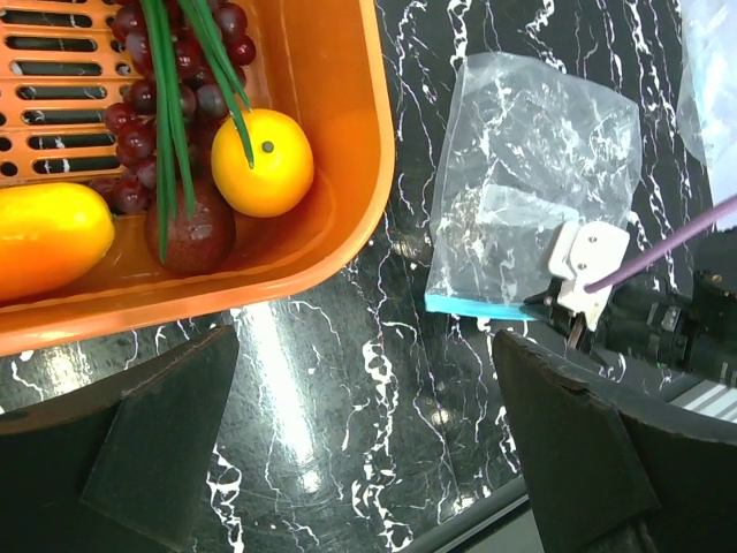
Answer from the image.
Between the spot at pixel (x=632, y=198) and the spot at pixel (x=305, y=510), the one that lies farther from the camera is the spot at pixel (x=632, y=198).
The depth at the grapes at (x=139, y=128) is 27.1 centimeters.
Of the spot at pixel (x=245, y=346) and the spot at pixel (x=545, y=50), the more remote from the camera is the spot at pixel (x=545, y=50).
Between the spot at pixel (x=311, y=277) and the spot at pixel (x=501, y=235), the one closer to the camera is the spot at pixel (x=311, y=277).
The z-distance from the camera to the spot at pixel (x=352, y=51) is 23.4 centimeters.
The segment joining the spot at pixel (x=352, y=51) and the grapes at (x=139, y=128) has a length of 13.9 centimeters.
The distance separating the spot at pixel (x=245, y=346) and the spot at pixel (x=305, y=510) is roughly 15.5 centimeters.
